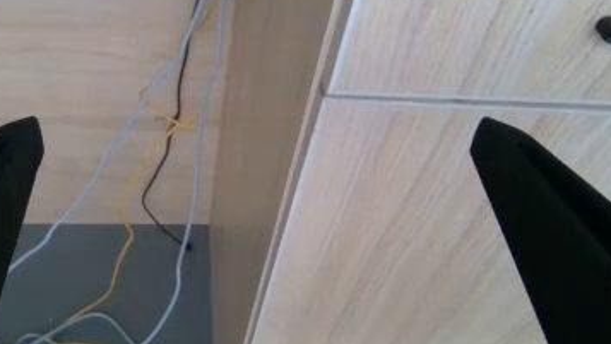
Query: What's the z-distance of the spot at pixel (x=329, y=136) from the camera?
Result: 0.466 m.
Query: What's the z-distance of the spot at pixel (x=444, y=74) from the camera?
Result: 0.445 m.
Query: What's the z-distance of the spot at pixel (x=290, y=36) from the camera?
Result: 0.498 m.
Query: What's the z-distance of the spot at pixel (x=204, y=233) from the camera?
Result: 1.279 m.
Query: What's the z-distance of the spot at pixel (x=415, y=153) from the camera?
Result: 0.493 m.
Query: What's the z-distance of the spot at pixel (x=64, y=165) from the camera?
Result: 1.099 m.
